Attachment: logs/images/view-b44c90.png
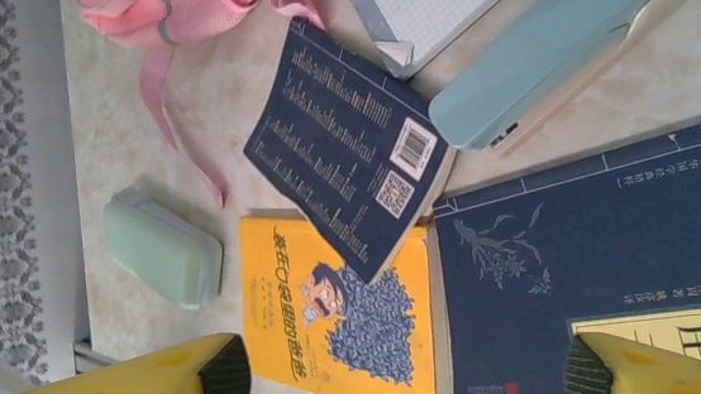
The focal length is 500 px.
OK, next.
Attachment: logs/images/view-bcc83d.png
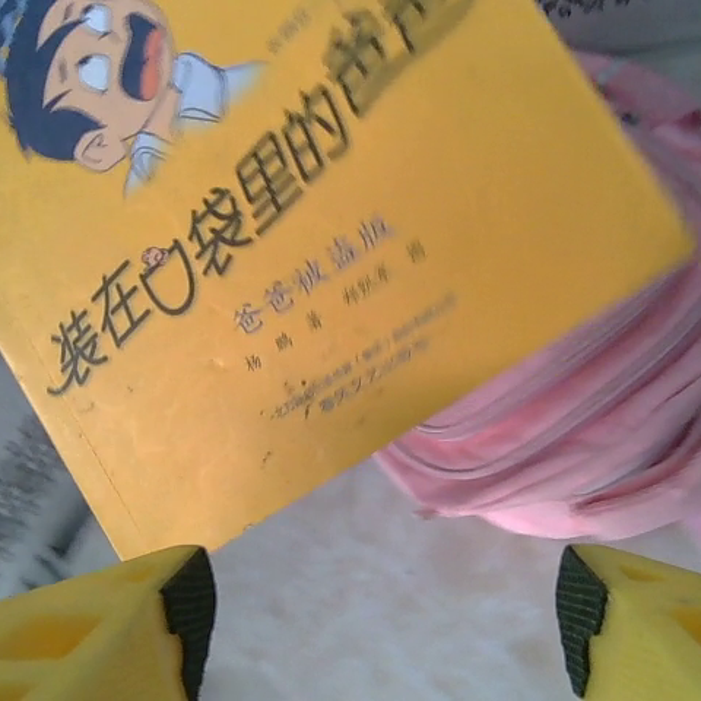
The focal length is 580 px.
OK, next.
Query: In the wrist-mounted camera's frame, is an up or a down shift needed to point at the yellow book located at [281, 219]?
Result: Up.
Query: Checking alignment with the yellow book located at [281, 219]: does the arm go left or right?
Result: Left.
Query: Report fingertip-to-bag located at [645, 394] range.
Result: Roughly 27.9 cm.
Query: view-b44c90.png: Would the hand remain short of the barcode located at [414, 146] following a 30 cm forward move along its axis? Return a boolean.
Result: False
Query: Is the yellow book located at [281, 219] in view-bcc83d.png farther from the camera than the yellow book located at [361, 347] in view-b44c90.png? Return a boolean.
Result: False
